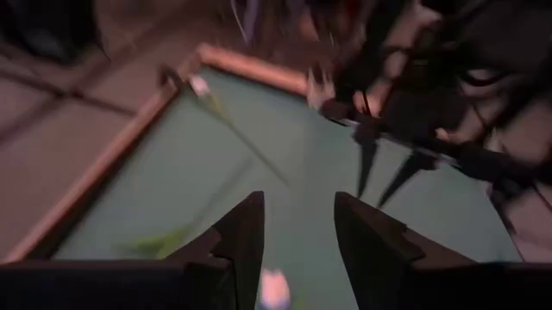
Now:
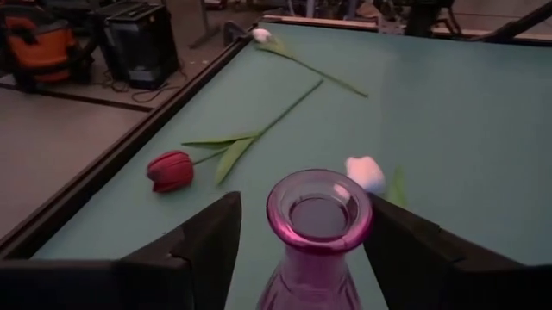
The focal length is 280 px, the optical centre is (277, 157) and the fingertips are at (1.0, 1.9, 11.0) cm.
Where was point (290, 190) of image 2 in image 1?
out of view
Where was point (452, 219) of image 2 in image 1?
out of view
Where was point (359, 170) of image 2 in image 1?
[271, 289]
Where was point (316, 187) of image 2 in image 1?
out of view
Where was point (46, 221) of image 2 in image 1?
out of view
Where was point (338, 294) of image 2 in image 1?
out of view
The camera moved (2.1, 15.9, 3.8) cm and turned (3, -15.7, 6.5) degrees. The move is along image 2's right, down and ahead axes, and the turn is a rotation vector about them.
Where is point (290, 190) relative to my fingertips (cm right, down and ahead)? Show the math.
Same point in image 1: out of view, so can't triangulate
Estimated depth ≈ 9.7 cm
Right of the camera = (x - centre x) · depth / focal length = (290 - 277) · 9.7 / 280 = 0.5 cm
Down from the camera = (y - centre y) · depth / focal length = (190 - 157) · 9.7 / 280 = 1.1 cm
From the fingertips = (right, down, depth) - fingertips = (0.5, 1.1, 9.7) - (1.0, 1.9, 11.0) = (-0.5, -0.8, -1.3) cm
Would closing now pinch that exact spot? maybe
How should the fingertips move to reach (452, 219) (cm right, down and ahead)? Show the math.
Same point in image 1: out of view, so can't triangulate
Estimated depth ≈ 26.0 cm
Right of the camera ≈ 16.4 cm
Down from the camera ≈ 5.8 cm
From the fingertips = (right, down, depth) - fingertips = (16.4, 5.8, 26.0) - (1.0, 1.9, 11.0) = (15.4, 3.9, 15.0) cm
Would closing now pinch that exact spot? no
